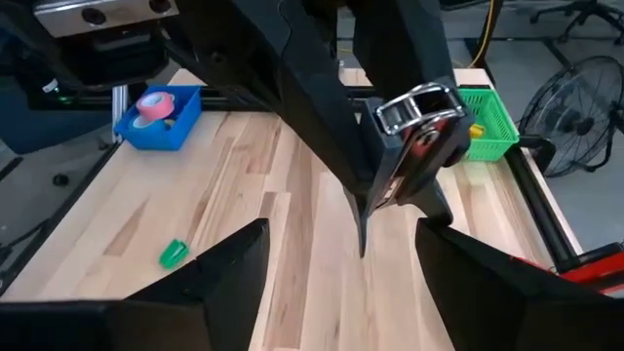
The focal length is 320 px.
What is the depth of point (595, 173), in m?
1.64
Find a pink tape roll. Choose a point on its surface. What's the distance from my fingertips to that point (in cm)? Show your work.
Where the fingertips would meet: pixel (348, 230), depth ≈ 10.9 cm
Pink tape roll: pixel (154, 105), depth ≈ 57.6 cm
Ahead = object depth - fingertip depth = 57.6 - 10.9 = 46.7 cm
Right of the fingertips ≈ -31.1 cm
Down from the fingertips ≈ -14.8 cm
Straight-line distance = sqrt(ahead^2 + right^2 + down^2) = sqrt(46.7^2 + (-31.1)^2 + (-14.8)^2) = 58.0 cm
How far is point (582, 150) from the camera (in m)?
1.48
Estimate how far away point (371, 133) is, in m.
0.07
